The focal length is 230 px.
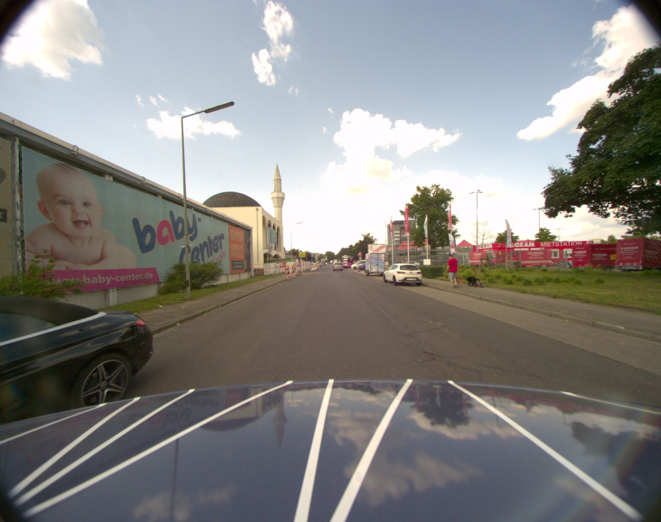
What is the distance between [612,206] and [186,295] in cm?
2554

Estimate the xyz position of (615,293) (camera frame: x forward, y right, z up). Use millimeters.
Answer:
(9745, 11912, -1251)

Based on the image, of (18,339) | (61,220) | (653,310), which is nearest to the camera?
(18,339)

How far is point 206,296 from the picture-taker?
1235cm

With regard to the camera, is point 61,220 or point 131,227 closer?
point 61,220

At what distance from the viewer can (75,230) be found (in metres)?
10.9

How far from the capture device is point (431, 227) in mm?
58012

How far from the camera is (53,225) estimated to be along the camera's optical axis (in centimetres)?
1010

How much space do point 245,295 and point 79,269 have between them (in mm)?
7677

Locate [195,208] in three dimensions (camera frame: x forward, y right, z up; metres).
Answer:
(20.45, -11.99, 4.82)

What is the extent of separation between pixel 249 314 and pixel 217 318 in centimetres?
102

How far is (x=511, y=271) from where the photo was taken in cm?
2140

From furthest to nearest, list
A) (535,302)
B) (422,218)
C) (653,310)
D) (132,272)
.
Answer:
(422,218) → (132,272) → (535,302) → (653,310)

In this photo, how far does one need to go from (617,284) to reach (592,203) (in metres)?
5.90

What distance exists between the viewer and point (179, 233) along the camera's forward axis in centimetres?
1842

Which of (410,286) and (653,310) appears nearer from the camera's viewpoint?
(653,310)

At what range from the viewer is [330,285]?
54.7ft

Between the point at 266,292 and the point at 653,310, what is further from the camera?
the point at 266,292

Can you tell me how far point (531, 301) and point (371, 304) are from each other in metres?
6.13

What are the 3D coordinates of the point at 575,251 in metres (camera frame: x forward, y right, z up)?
(19.56, 20.58, 1.00)

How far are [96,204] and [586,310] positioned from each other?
2108 centimetres

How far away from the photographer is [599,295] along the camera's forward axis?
934cm

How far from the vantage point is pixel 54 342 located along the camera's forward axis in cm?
231
